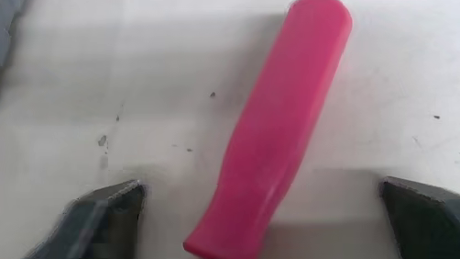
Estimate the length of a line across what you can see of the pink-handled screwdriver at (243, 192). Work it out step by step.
Real size ≈ 1.5 cm
Edges: (218, 181), (276, 207)
Size in the image = √((276 − 218)² + (207 − 181)²) = 64 px
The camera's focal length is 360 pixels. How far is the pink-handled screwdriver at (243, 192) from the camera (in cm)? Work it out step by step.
Depth = focal length × real size / size in the image = 360 × 1.5 / 64 = 8.4 cm
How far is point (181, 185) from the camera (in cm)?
10.3
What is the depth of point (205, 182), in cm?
10.3
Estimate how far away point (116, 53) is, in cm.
12.2
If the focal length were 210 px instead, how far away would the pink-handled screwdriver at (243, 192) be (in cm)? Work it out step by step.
Depth = focal length × real size / size in the image = 210 × 1.5 / 64 = 4.9 cm
